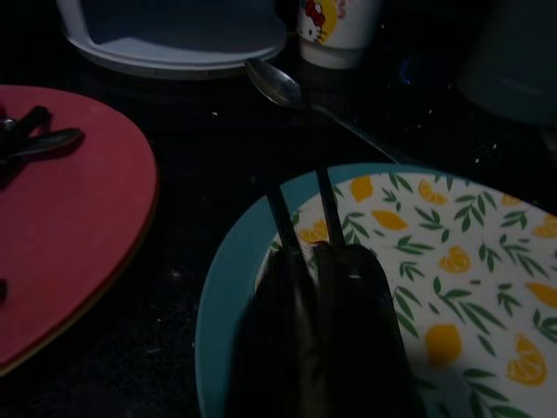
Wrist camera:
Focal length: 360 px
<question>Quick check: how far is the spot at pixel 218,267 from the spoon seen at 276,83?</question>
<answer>About 21.4 centimeters</answer>
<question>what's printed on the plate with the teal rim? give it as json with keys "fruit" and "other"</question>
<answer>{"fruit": "lemons or oranges", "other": "green leaves"}</answer>
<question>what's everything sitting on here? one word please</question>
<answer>countertop</answer>
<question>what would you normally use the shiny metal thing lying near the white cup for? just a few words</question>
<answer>stirring or scooping food</answer>
